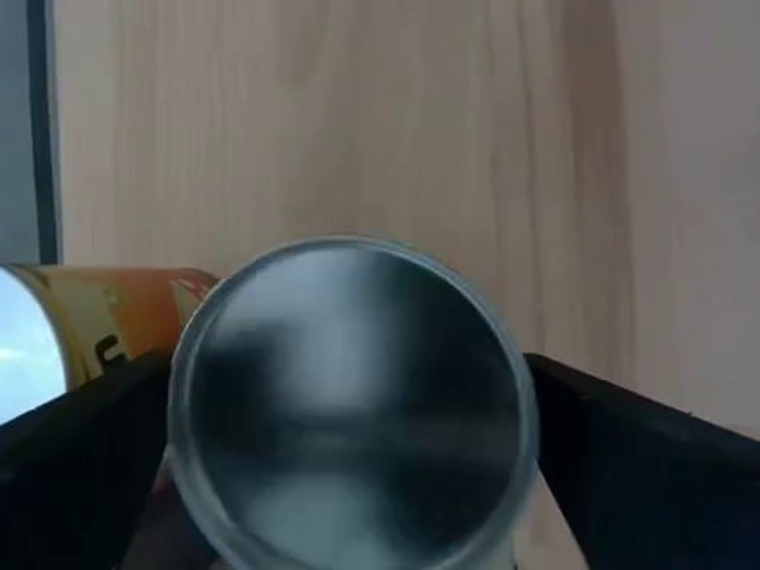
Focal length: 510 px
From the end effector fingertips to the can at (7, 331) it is 8.5cm.
